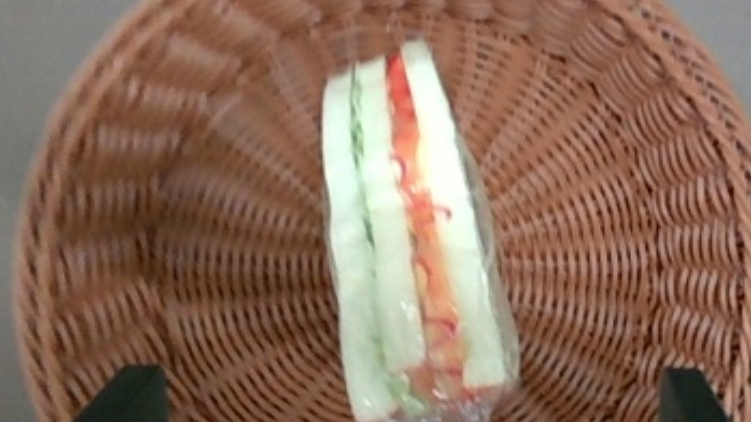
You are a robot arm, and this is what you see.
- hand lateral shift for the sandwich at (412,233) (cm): 0.9 to the left
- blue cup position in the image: not in this picture
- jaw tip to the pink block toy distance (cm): can't see any pink block toy
